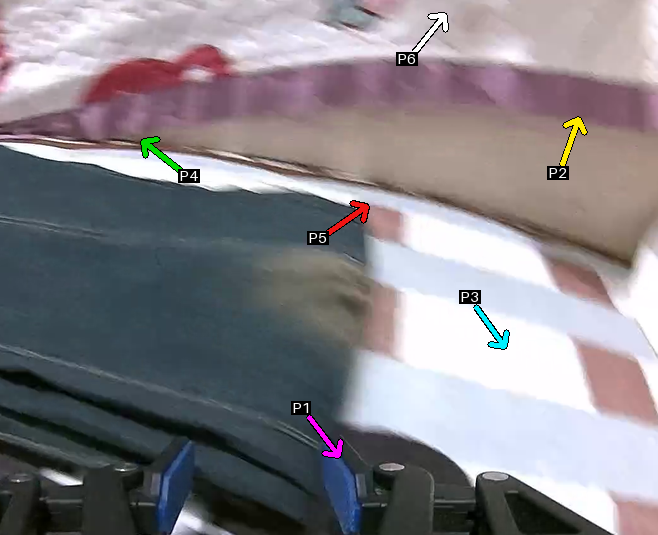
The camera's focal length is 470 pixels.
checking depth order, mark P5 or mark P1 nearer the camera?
Mark P1
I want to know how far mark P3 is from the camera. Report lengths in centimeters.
30.7cm
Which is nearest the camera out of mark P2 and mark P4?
Mark P2
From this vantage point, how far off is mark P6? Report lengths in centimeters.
37.8cm
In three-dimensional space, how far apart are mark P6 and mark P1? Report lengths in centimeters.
39.8cm
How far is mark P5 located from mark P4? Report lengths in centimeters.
27.2cm
